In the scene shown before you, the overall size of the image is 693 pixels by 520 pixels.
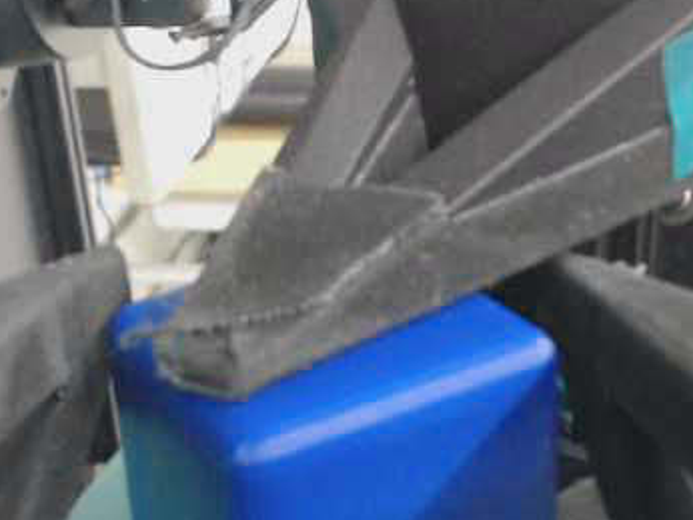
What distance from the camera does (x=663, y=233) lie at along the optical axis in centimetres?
21.5

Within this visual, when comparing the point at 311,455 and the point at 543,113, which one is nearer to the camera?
the point at 311,455

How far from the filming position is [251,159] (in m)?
1.878

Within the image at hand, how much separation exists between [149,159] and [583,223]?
31.45 inches

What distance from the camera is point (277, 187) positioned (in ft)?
0.509

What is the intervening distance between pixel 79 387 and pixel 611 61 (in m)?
0.075

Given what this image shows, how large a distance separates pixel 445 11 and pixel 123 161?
2.556 ft

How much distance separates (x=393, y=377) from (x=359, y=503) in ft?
0.044

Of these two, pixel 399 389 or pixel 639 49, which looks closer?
pixel 399 389

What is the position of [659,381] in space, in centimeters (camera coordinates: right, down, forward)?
(2.9, 1.1, 11.9)

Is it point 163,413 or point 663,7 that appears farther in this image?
point 663,7

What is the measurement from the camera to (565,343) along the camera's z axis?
15.5cm

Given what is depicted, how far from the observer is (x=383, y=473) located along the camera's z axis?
134mm

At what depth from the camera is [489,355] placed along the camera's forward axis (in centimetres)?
14.0

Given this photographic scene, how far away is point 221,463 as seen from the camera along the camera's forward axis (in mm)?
128

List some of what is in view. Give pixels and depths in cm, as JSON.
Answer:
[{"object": "cube", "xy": [359, 513], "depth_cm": 13.4}]

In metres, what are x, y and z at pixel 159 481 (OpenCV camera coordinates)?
(-0.020, 0.024, 0.143)

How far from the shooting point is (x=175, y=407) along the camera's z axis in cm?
13.5
